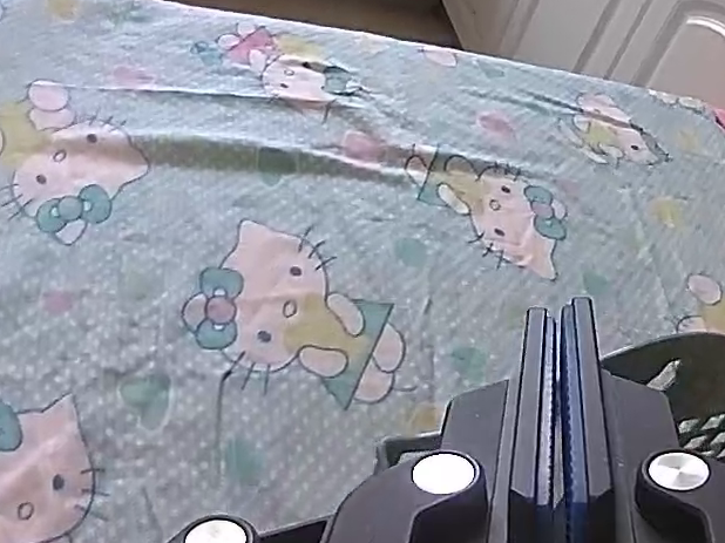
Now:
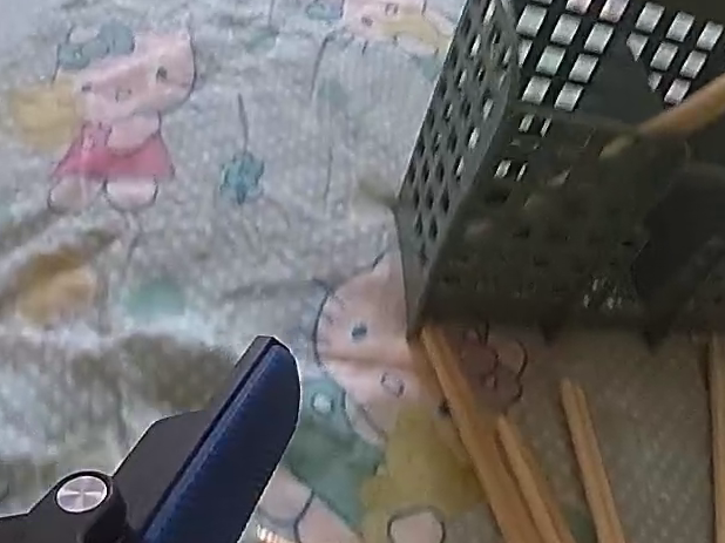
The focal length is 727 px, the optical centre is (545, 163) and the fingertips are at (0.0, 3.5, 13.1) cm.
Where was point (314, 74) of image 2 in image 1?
[218, 436]
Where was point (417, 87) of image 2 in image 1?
[331, 424]
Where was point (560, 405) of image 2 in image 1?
out of view
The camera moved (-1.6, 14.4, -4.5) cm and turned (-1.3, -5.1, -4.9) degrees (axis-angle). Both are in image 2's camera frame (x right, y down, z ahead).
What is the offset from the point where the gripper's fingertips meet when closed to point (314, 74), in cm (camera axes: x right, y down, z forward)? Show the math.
Same point in image 1: (218, 436)
Lens distortion: too large to triangulate
Estimated depth ≈ 33.7 cm
Right of the camera ≈ -11.1 cm
Down from the camera ≈ -4.3 cm
Offset = (right, down, depth) - fingertips = (-11.1, -4.3, 33.7) - (0.0, 3.5, 13.1) = (-11.1, -7.8, 20.6) cm
Would closing now pinch that exact spot? no
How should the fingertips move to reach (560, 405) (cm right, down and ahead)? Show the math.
Same point in image 1: out of view, so can't triangulate
Estimated depth ≈ 26.0 cm
Right of the camera ≈ 0.6 cm
Down from the camera ≈ 9.0 cm
Offset = (right, down, depth) - fingertips = (0.6, 9.0, 26.0) - (0.0, 3.5, 13.1) = (0.6, 5.5, 12.9) cm
Would closing now pinch that exact spot? no
